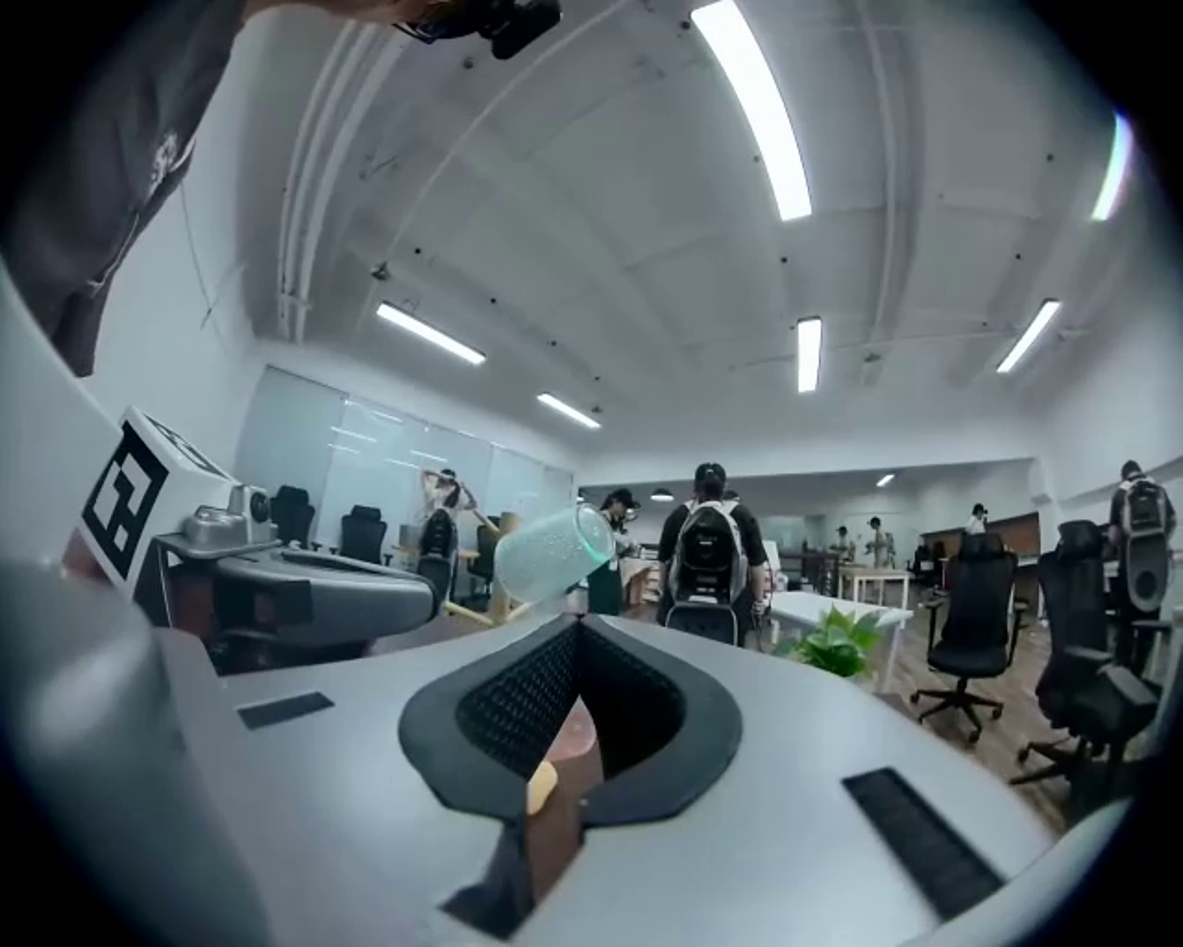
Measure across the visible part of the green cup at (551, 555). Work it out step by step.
Real span ≈ 6.8 cm
Endpoints: (535, 520), (567, 588)
Apparent span = √((567 - 535)² + (588 - 520)²) = 75 px
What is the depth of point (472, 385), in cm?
397.0
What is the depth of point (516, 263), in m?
2.468
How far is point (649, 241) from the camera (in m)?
2.109
